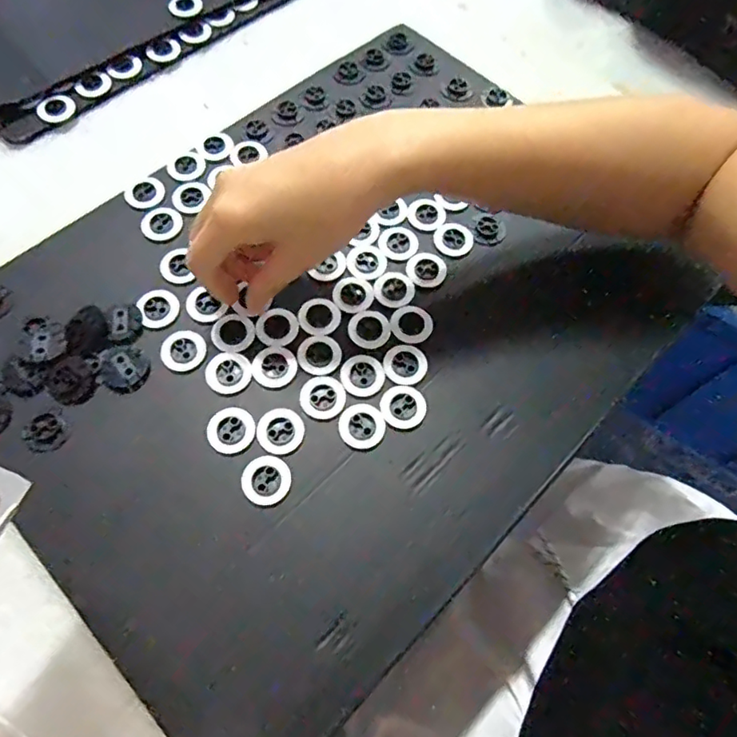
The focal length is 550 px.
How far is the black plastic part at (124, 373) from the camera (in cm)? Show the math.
Edge pixels: (99, 370), (151, 370)
Real span ≈ 3.3 cm
Apparent span = 151 − 99 = 52 px
Distance = focal length × real span / apparent span = 550 × 3.3 / 52 = 34.9 cm
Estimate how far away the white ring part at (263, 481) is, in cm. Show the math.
Edge pixels: (266, 455), (266, 507)
Real span ≈ 3.1 cm
Apparent span = 507 − 455 = 52 px
Distance = focal length × real span / apparent span = 550 × 3.1 / 52 = 32.8 cm
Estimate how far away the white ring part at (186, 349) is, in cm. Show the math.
Edge pixels: (159, 352), (206, 352)
Real span ≈ 3.0 cm
Apparent span = 206 − 159 = 47 px
Distance = focal length × real span / apparent span = 550 × 3.0 / 47 = 35.1 cm
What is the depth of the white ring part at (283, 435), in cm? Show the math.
Edge pixels: (256, 432), (305, 432)
Real span ≈ 3.0 cm
Apparent span = 305 − 256 = 49 px
Distance = focal length × real span / apparent span = 550 × 3.0 / 49 = 33.7 cm
